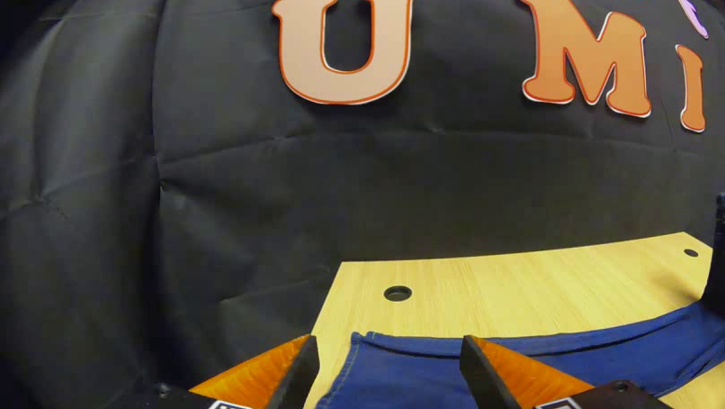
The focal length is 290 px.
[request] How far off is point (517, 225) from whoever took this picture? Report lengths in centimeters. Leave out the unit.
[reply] 61.7
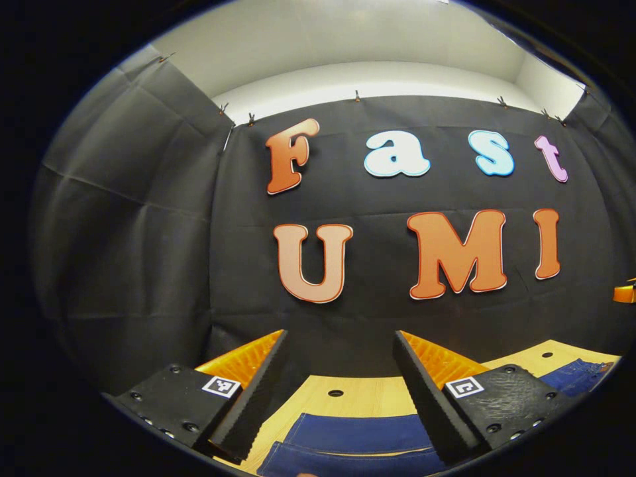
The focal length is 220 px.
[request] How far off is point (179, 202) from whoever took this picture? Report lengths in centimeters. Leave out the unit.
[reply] 78.0
